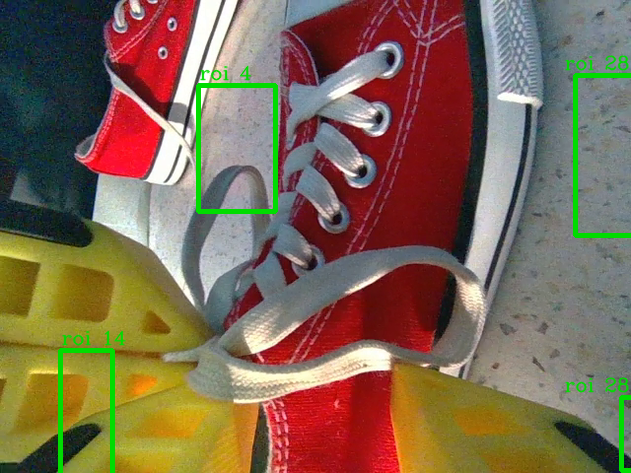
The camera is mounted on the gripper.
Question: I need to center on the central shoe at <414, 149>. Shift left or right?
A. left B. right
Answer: B.

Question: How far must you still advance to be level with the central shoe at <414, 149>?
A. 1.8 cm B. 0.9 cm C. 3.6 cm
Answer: C.

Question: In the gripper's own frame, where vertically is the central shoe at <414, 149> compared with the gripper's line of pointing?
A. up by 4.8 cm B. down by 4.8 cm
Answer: A.

